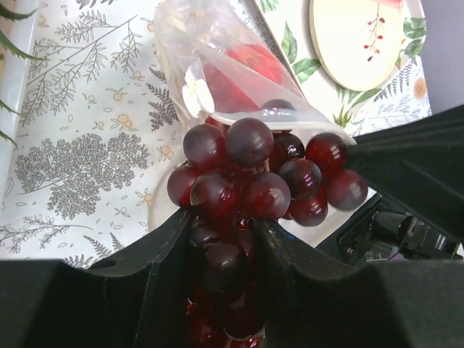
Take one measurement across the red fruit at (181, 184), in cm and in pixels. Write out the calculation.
Real span ≈ 1.8 cm
Edge pixels: (175, 204), (188, 166)
Apparent span = √((188 - 175)² + (204 - 166)²) = 40 px
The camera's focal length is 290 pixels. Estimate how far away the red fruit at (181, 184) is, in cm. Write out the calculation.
Depth = focal length × real span / apparent span = 290 × 1.8 / 40 = 13.1 cm
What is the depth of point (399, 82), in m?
0.523
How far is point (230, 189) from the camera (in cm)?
11.4
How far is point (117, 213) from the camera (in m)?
0.330
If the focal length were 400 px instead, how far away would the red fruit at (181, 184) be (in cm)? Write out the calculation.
Depth = focal length × real span / apparent span = 400 × 1.8 / 40 = 18.0 cm
